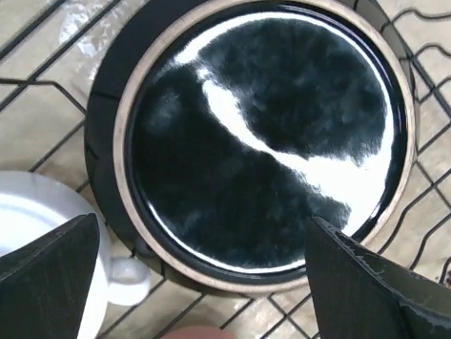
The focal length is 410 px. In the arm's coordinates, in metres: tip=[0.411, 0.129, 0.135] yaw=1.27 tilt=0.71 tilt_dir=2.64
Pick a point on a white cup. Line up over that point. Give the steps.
White cup: at (2, 210)
Where the gripper would land: (181, 179)
Gap right in the image ~ -0.084 m
Gap up in the image ~ -0.007 m
Image right, in the arm's axes = (cos(yaw), sin(yaw)) = (cos(1.27), sin(1.27)) = (0.296, 0.955)
Image up, in the arm's axes = (-sin(yaw), cos(yaw)) = (-0.955, 0.296)
Move = gap right * image right + gap up * image up = -0.084 * (0.296, 0.955) + (-0.007) * (-0.955, 0.296) = (-0.018, -0.082) m
New position = tip + move = (0.411, 0.129) + (-0.018, -0.082) = (0.393, 0.047) m
Length of the move = sqrt((-0.018)**2 + (-0.082)**2) = 0.084 m
Lined up already (within 0.02 m)? 0.084 >= 0.02, so no
